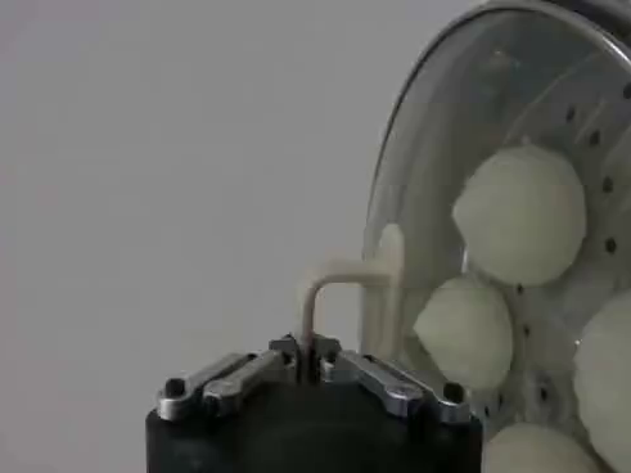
What's the spatial distance between the surface at [562, 450] and the steamed baozi near [521, 214], in millimetres? Roughly is fine. 113 mm
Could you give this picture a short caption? Robot gripper at a steamer's handle
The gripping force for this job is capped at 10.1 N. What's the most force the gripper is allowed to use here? The gripping force is limited to 10.1 N.
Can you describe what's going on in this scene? A black gripper with metal linkages is positioned at the pale handle of a clear-sided steamer. Several round white buns sit inside on a base dotted with holes. The rest of the view is a plain grey surface.
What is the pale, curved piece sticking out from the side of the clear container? A handle
Pick the nearer of the surface at [180, 154] and the steamed baozi near [521, 214]. the steamed baozi near [521, 214]
